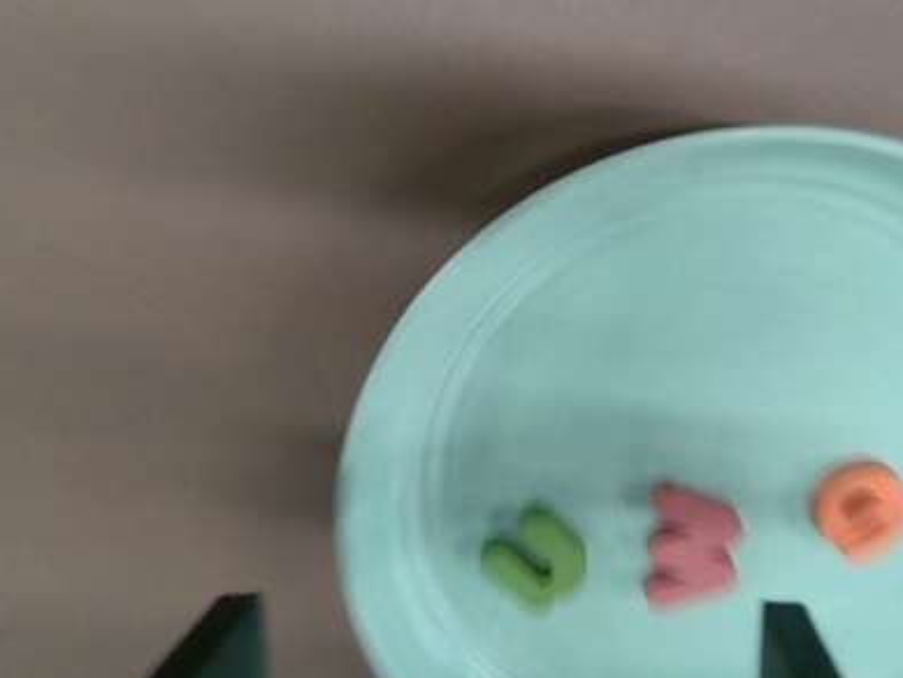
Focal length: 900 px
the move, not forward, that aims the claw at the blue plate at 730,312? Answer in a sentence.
Centering the claw on the blue plate at 730,312 means moving it 5 cm right and 5 cm up.
